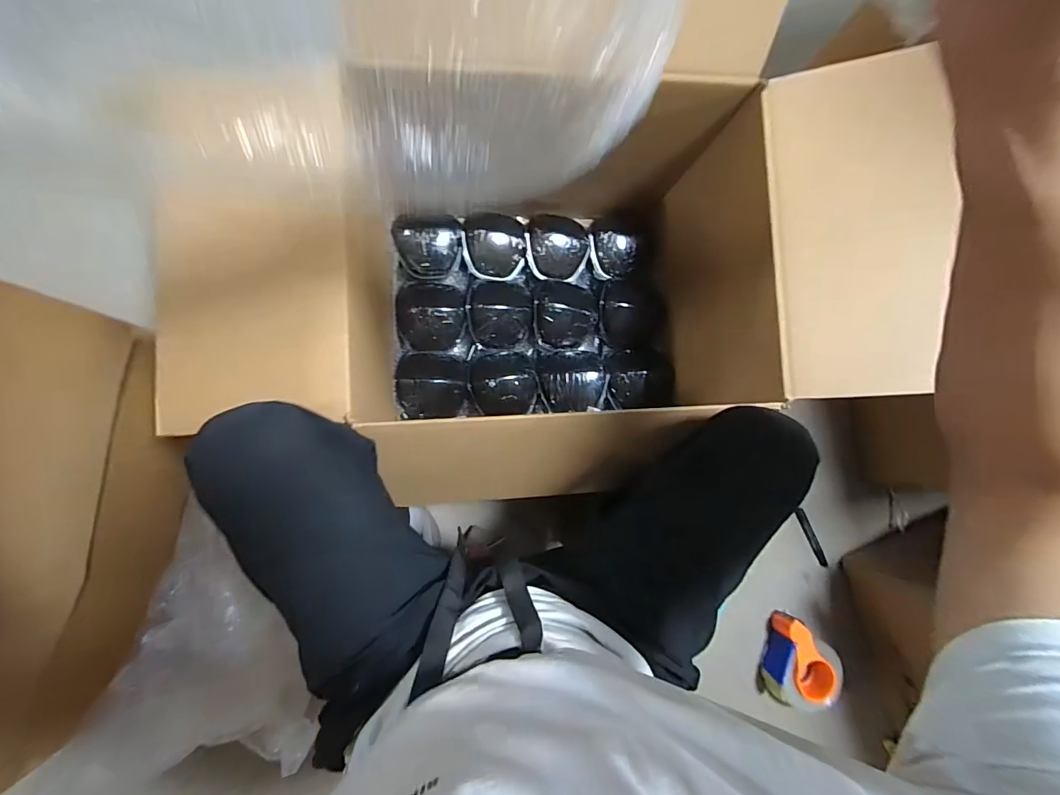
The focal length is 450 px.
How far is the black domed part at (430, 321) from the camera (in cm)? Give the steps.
Opposite edges: (395, 316), (466, 316)
True span ≈ 13.1 cm
Span in pixels = 466 - 395 = 71 px
Depth = focal length · true span / span in pixels = 450 · 13.1 / 71 = 83.0 cm
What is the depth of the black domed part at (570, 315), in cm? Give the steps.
Opposite edges: (566, 282), (566, 348)
True span ≈ 12.5 cm
Span in pixels = 348 - 282 = 66 px
Depth = focal length · true span / span in pixels = 450 · 12.5 / 66 = 85.2 cm
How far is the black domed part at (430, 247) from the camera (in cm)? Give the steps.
Opposite edges: (394, 246), (462, 246)
True span ≈ 12.4 cm
Span in pixels = 462 - 394 = 68 px
Depth = focal length · true span / span in pixels = 450 · 12.4 / 68 = 82.1 cm
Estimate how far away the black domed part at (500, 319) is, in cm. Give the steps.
Opposite edges: (500, 282), (500, 349)
True span ≈ 12.4 cm
Span in pixels = 349 - 282 = 67 px
Depth = focal length · true span / span in pixels = 450 · 12.4 / 67 = 83.3 cm
